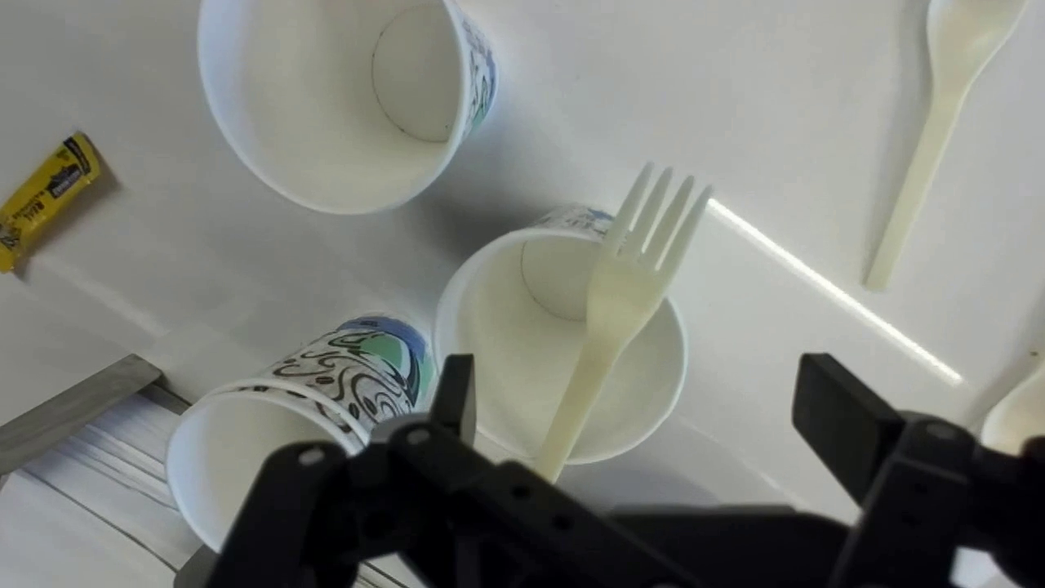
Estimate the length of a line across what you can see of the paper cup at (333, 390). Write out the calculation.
Actual span ≈ 13.3 cm
Edge pixels: (174, 497), (420, 333)
Span in pixels = √((420 - 174)² + (497 - 333)²) = 296 px
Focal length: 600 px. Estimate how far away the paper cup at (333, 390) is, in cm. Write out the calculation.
Distance = focal length × actual span / span in pixels = 600 × 13.3 / 296 = 27.0 cm
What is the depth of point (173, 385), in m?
0.381
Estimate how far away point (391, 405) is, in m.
0.261
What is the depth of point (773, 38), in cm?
26.3
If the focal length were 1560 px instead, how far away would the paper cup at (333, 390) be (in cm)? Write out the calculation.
Distance = focal length × actual span / span in pixels = 1560 × 13.3 / 296 = 70.1 cm
